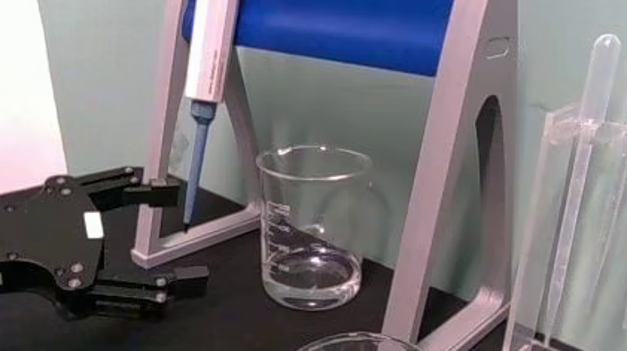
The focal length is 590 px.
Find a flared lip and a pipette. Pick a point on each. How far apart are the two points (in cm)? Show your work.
Flared lip: at (364, 159), depth ≈ 48.6 cm
Pipette: at (602, 66), depth ≈ 32.5 cm
Gap in the image plane ≈ 12.8 cm
Depth gap = 48.6 − 32.5 = 16.1 cm
Total distance = √(gap in the image plane² + depth gap²) = √(12.8² + 16.1²) = 20.6 cm
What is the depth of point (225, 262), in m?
0.557
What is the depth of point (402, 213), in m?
0.533
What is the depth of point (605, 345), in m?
0.431
